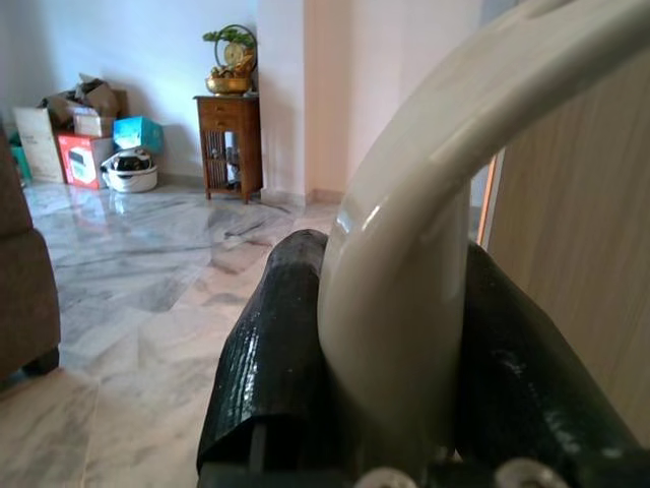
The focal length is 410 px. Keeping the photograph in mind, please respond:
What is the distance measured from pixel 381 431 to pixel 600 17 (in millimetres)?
73

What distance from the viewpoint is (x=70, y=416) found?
1.02 m

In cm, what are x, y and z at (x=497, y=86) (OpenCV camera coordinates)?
(3.2, -2.8, 7.6)

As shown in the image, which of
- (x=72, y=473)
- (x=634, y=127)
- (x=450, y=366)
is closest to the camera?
(x=450, y=366)

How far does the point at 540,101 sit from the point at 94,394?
1290mm

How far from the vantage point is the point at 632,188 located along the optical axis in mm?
506

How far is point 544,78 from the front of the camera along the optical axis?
0.07 meters

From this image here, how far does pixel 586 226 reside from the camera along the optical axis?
53.8cm

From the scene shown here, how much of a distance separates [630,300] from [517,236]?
0.534 ft

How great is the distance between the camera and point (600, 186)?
517mm

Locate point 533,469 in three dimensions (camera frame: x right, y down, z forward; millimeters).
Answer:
(34, 38, 67)

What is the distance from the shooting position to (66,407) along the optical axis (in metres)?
1.05

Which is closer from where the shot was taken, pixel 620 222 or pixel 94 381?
pixel 620 222

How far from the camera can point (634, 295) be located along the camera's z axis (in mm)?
540

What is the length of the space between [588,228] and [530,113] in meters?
0.56

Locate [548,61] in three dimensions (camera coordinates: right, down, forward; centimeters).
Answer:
(3.7, -3.0, 6.9)

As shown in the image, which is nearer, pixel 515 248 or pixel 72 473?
pixel 515 248

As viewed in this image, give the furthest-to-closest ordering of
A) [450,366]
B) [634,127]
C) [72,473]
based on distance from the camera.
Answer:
[72,473] > [634,127] > [450,366]

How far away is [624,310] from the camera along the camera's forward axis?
1.806ft

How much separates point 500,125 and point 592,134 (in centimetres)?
53.1

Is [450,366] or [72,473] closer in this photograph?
[450,366]

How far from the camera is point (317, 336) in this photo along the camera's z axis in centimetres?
6.4
